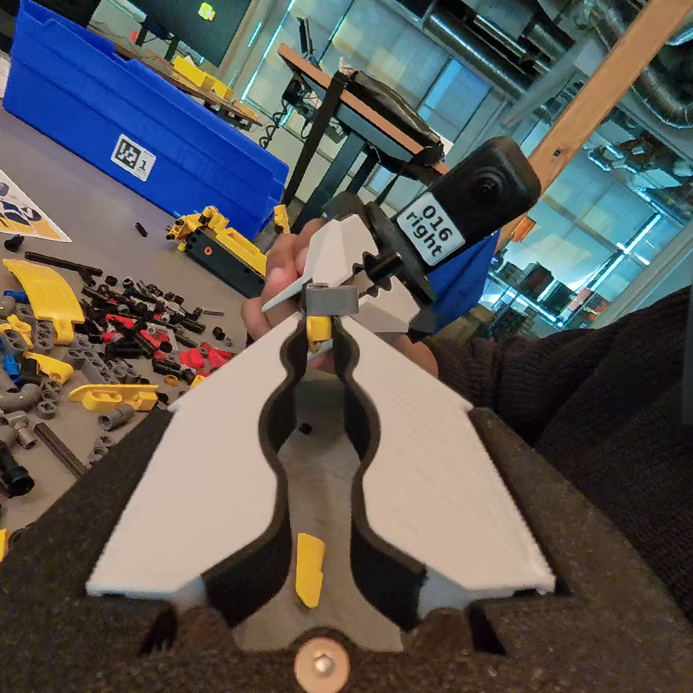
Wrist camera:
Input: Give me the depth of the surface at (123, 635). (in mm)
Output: 55 mm.
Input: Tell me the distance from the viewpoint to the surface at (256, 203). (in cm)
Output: 51.6 cm.
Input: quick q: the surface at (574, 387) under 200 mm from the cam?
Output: Nope.
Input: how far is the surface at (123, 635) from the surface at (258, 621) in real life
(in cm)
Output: 13.8 cm.
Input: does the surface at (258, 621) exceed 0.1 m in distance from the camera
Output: Yep.
